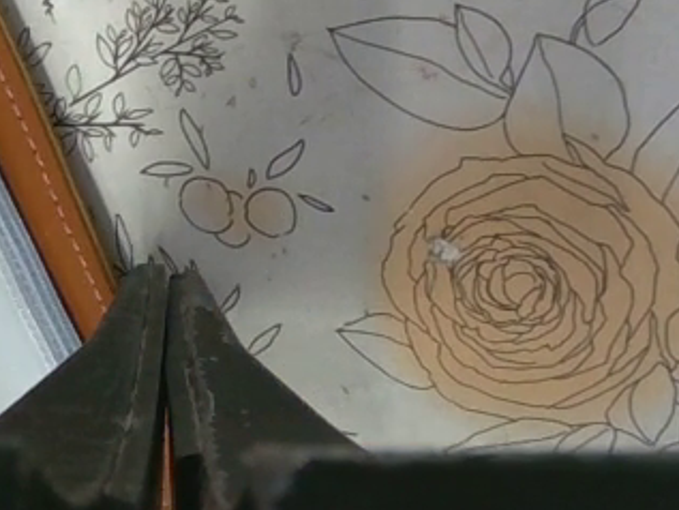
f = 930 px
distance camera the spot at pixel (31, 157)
145 millimetres
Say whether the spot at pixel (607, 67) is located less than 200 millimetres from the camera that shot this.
Yes
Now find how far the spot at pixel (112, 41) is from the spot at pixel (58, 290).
43 millimetres
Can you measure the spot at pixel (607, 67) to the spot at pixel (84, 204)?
82 millimetres
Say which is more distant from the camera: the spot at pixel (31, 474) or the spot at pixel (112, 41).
The spot at pixel (112, 41)
